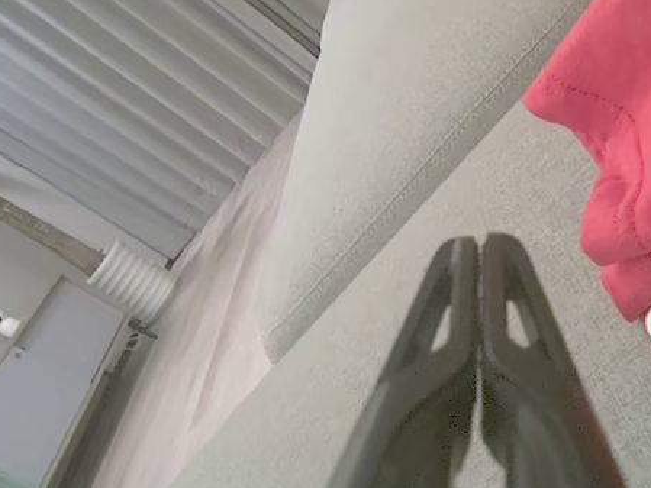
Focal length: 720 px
camera depth of pixel (250, 438): 19 inches
depth diff pixel (2, 254) - pixel (384, 290): 128 inches
pixel (186, 164) → pixel (250, 438) length: 153 inches
